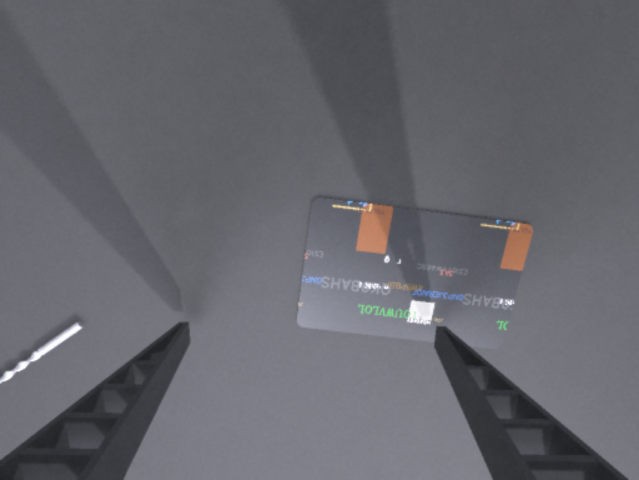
Need depth of the point at (x=433, y=319) from the camera. (Unit: metres)
Answer:
0.176 metres
Need depth of the card at pixel (x=409, y=271) from the camera. (Unit: metres)
Answer:
0.170 metres
Need depth of the point at (x=438, y=306) from the camera. (Unit: metres)
Answer:
0.174 metres
Need depth of the point at (x=392, y=235) from the camera. (Unit: metres)
Answer:
0.166 metres
Need depth of the point at (x=166, y=23) from the camera. (Unit: metres)
Answer:
0.146 metres
